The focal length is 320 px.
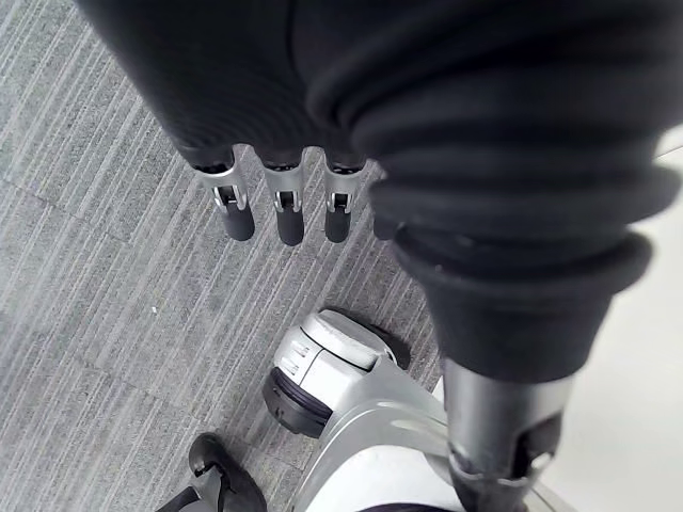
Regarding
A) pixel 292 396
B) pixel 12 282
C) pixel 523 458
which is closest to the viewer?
pixel 523 458

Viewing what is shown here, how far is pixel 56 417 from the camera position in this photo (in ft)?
1.812

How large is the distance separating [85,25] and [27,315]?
0.513 metres

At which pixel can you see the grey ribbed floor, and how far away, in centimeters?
(96, 267), 56.2 centimeters

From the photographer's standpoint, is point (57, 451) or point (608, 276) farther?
point (57, 451)

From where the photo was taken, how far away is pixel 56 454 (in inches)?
21.77

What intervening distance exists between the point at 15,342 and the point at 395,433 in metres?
0.725

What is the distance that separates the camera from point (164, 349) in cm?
56.5

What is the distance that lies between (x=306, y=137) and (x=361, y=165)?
77 millimetres

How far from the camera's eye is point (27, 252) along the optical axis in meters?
0.544

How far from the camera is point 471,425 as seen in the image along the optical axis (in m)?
0.093

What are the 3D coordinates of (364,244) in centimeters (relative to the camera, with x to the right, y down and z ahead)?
(2.3, -3.7, 58.2)

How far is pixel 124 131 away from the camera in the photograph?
0.566 meters

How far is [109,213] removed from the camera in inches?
22.33

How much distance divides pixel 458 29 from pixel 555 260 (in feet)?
0.148

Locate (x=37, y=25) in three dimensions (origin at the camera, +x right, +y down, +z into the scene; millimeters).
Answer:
(-548, -419, 543)

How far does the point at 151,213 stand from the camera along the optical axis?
572 millimetres

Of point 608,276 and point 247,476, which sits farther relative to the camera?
point 247,476
